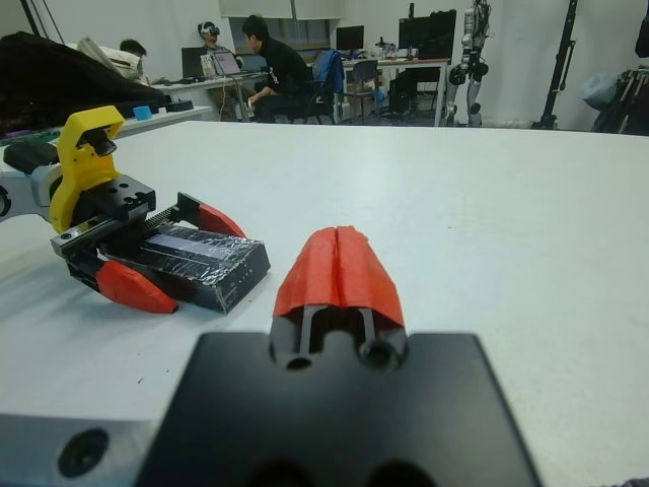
- Estimate how far from the lens the point at [208, 51] is.
A. 136.3 cm B. 311.6 cm C. 90.2 cm D. 206.1 cm
- B.
- Which is farther out, the point at [289, 31] or the point at [479, 317]?
A. the point at [289, 31] B. the point at [479, 317]
- A.
- How do the point at [60, 356] and the point at [531, 165] compare, which is closer to the camera?
A. the point at [60, 356] B. the point at [531, 165]
- A.
- Is the point at [535, 164] in front of the point at [572, 440], as seen from the camera?
A. No B. Yes
- A.
- Estimate the distance that separates the point at [531, 165] and the point at [572, 440].
A. 40.8 cm B. 123.0 cm C. 70.8 cm
- A.
